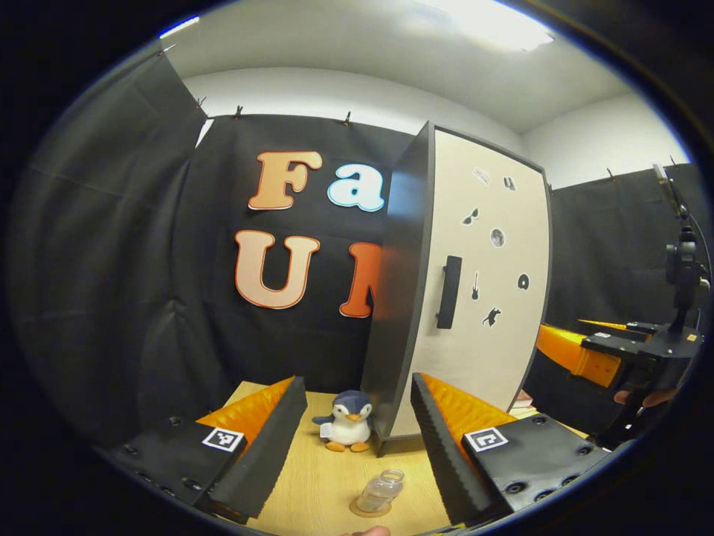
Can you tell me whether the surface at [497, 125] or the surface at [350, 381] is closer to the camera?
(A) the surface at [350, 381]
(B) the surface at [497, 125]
(A)
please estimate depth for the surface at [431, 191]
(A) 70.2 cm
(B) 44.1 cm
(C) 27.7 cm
(B)
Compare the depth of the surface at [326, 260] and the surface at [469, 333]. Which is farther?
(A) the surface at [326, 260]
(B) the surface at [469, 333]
(A)
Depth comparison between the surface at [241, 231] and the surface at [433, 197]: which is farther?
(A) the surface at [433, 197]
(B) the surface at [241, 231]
(B)
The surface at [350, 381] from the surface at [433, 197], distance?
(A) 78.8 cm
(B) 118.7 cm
(A)
